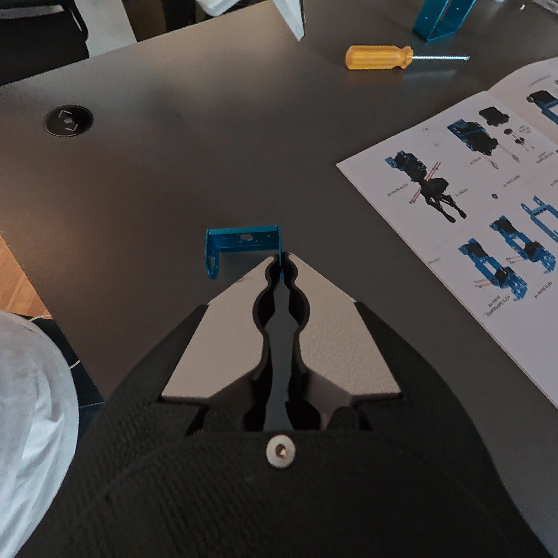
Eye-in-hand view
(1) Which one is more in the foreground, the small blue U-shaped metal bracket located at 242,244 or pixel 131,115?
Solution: It's the small blue U-shaped metal bracket located at 242,244.
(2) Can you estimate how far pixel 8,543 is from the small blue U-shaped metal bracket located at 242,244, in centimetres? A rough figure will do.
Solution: They're about 28 centimetres apart.
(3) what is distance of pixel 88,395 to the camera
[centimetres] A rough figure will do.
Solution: It's roughly 30 centimetres from the lens.
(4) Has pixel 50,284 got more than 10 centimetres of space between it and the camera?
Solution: Yes
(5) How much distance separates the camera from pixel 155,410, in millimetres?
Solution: 62 millimetres from the camera.
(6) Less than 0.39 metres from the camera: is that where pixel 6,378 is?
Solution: Yes
